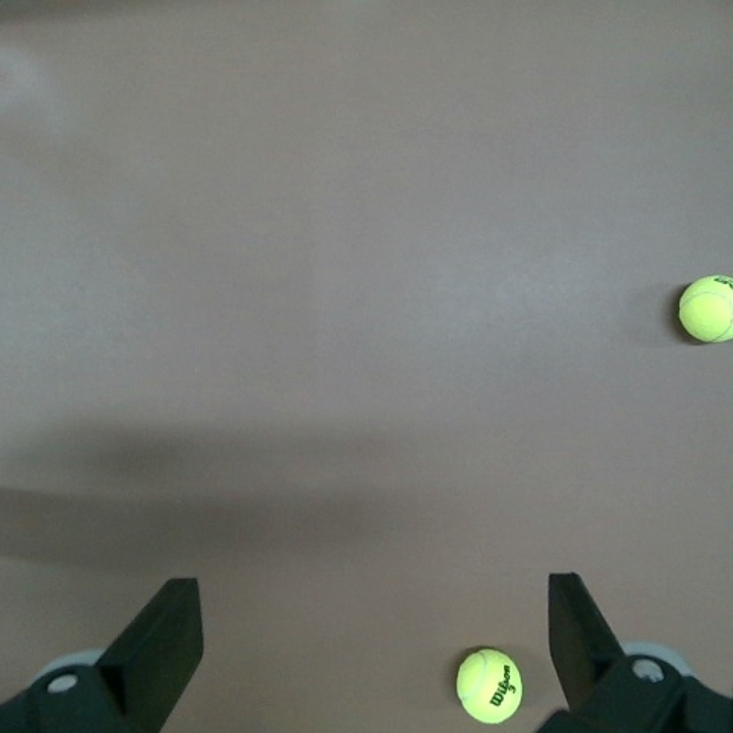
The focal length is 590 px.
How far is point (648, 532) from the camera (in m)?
0.64
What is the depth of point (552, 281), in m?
0.63
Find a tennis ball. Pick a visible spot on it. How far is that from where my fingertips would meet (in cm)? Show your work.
Where the fingertips would meet: pixel (375, 584), depth ≈ 16.4 cm
Tennis ball: pixel (490, 686), depth ≈ 59.5 cm
Ahead = object depth - fingertip depth = 59.5 - 16.4 = 43.1 cm
Right of the fingertips ≈ 8.8 cm
Down from the fingertips ≈ 26.2 cm
Total distance = √(ahead² + right² + down²) = √(43.1² + 8.8² + 26.2²) = 51.2 cm
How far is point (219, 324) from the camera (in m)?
0.64
